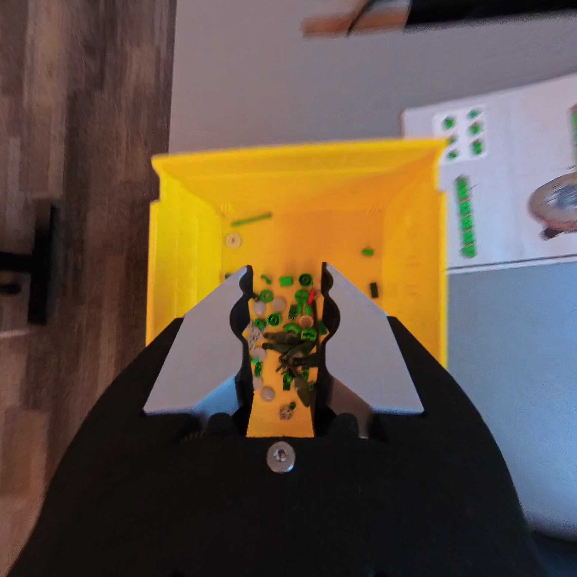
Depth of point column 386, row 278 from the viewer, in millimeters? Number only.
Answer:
253
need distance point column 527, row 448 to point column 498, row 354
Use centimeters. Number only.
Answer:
9.4
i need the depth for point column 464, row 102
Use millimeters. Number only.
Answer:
249
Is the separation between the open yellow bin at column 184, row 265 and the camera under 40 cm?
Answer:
Yes
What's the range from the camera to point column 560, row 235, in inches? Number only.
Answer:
9.2
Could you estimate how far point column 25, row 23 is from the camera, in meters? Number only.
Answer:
1.207
